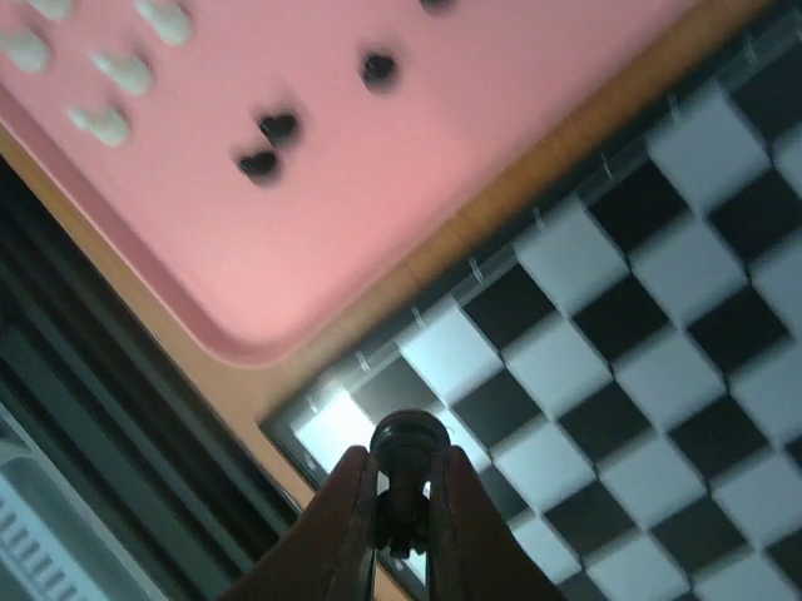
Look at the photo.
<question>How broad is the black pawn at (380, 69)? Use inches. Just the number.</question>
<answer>0.5</answer>
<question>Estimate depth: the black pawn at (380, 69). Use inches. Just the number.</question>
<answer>7.8</answer>
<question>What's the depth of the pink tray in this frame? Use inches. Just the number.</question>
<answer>9.0</answer>
